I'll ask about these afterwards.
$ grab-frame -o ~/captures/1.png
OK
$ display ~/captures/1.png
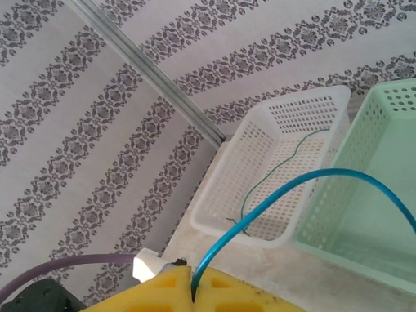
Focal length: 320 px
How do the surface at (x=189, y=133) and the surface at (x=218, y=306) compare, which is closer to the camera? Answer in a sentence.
I'd say the surface at (x=218, y=306).
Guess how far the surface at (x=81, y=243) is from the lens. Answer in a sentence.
It's about 78.5 centimetres away.
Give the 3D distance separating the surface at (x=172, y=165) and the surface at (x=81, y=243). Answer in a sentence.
It comes to 33.9 centimetres.
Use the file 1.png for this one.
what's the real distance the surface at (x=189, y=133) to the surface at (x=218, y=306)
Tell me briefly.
Best guess: 94.9 centimetres.
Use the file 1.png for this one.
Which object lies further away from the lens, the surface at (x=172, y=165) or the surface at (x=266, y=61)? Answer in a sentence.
I'd go with the surface at (x=172, y=165).
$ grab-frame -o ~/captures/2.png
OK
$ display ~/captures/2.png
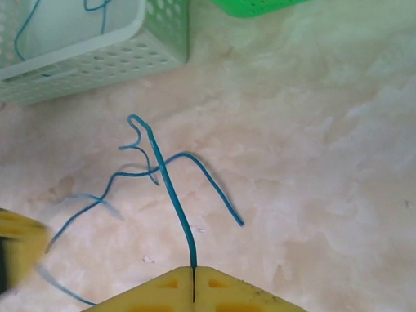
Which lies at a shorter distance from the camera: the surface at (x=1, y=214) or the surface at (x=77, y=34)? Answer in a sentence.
The surface at (x=1, y=214) is in front.
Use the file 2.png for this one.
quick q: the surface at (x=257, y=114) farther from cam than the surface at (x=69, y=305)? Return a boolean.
False
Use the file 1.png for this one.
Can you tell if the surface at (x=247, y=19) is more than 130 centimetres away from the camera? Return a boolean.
False
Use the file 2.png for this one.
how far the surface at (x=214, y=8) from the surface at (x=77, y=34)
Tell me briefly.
Roughly 17.2 centimetres.
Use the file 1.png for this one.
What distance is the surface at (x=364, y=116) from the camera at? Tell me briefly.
Approximately 58.1 centimetres.
